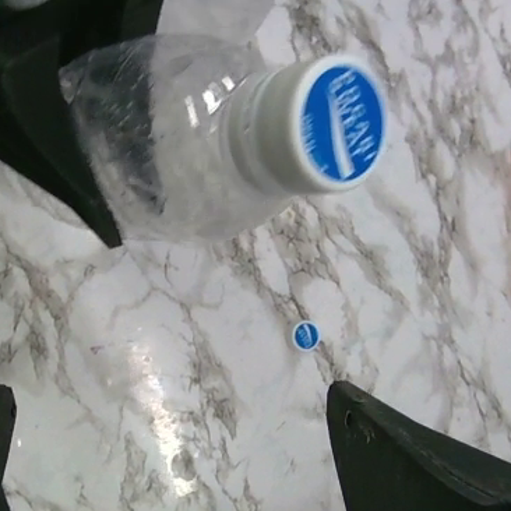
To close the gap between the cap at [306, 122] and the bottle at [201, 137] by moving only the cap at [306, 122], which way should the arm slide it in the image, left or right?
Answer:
left
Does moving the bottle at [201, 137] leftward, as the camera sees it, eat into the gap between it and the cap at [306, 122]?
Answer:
no
